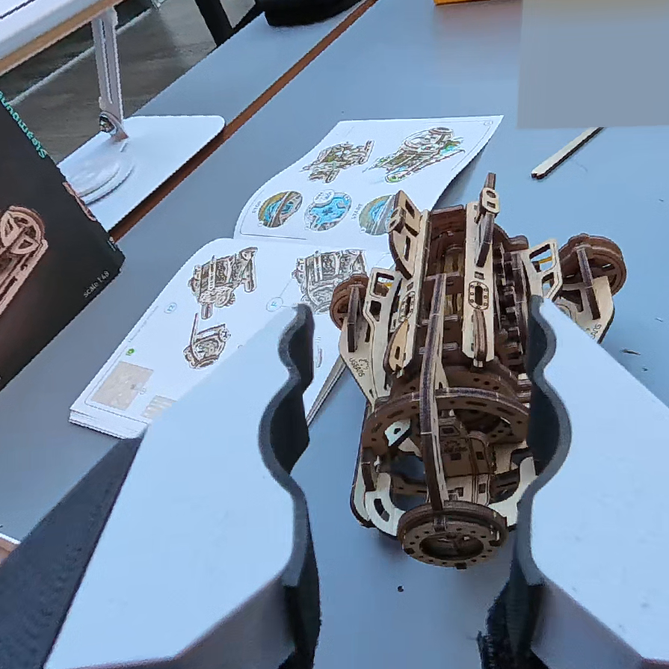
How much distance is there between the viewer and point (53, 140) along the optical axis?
3.31 metres

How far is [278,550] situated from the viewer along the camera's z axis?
0.247 feet

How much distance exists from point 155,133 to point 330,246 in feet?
1.02

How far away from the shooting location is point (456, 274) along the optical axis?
19.8 centimetres

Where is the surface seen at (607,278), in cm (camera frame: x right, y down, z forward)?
(11.0, -2.2, 22.7)

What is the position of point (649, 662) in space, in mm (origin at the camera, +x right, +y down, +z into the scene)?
(33, 34, 57)

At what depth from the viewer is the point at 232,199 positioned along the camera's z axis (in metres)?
0.47

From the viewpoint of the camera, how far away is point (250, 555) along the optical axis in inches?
2.96

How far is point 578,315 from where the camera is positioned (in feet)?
0.73

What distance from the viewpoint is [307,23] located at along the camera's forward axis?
70.5 centimetres

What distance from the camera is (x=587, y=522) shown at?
7.3cm

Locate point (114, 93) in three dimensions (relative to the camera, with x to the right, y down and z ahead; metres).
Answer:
(-0.185, -0.210, 0.574)

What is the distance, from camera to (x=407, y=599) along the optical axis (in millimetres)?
207
